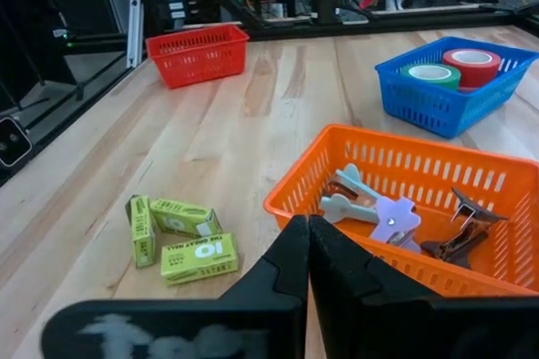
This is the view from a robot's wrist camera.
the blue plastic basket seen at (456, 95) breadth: 17.4 cm.
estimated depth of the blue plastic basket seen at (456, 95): 30.5 cm.
